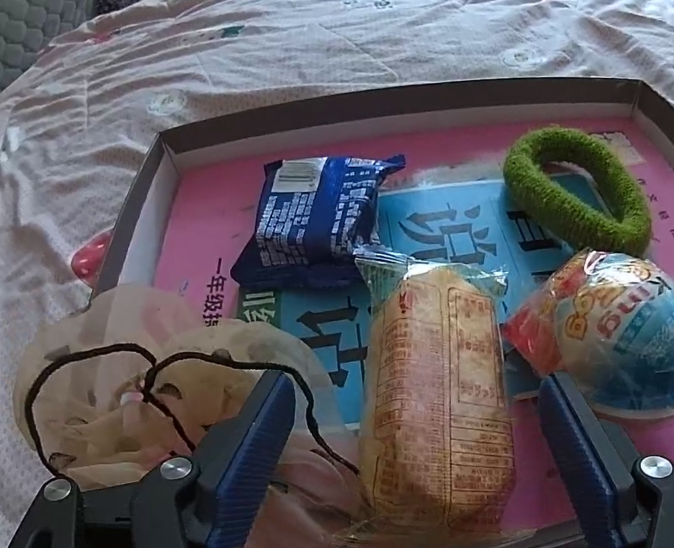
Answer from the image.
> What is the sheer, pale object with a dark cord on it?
It looks like a drawstring pouch.
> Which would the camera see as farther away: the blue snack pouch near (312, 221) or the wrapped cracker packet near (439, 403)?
the blue snack pouch
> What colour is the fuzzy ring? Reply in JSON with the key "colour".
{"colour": "green"}
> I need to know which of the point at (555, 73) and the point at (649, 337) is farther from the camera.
the point at (555, 73)
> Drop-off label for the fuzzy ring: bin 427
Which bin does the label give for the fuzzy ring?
The label gives bin 427 for the fuzzy ring.
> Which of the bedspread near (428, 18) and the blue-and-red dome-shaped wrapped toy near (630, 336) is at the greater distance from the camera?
the bedspread
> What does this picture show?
A gripper reaches over a shallow box on a patterned cloth, with wrapped packets, a fuzzy ring and a sheer pouch in view.
